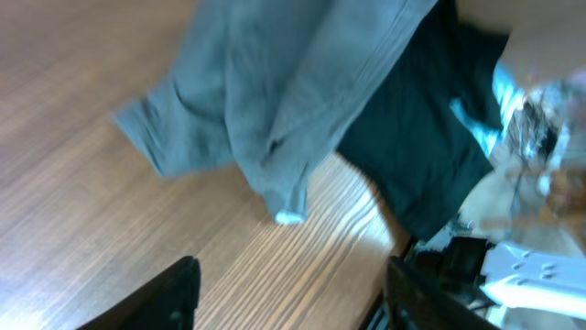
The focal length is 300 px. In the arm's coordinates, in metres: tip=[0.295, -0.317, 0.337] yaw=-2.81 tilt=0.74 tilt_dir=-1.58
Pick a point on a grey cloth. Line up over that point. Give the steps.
Grey cloth: at (255, 104)
Spot straight below the gripper: (218, 241)
Offset right in the image: about 0.035 m
Offset up in the image: about 0.197 m
Image right, in the arm's axes = (cos(yaw), sin(yaw)) = (cos(-2.81), sin(-2.81)) = (-0.946, -0.326)
Image up, in the arm's axes = (-sin(yaw), cos(yaw)) = (0.326, -0.946)
Move = offset right * image right + offset up * image up = 0.035 * (-0.946, -0.326) + 0.197 * (0.326, -0.946) = (0.031, -0.198) m
New position = tip + move = (0.295, -0.317) + (0.031, -0.198) = (0.326, -0.515) m
Length of the move = sqrt(0.031^2 + (-0.198)^2) = 0.200 m
Lined up to begin with (within 0.02 m)? 0.200 >= 0.02, so no
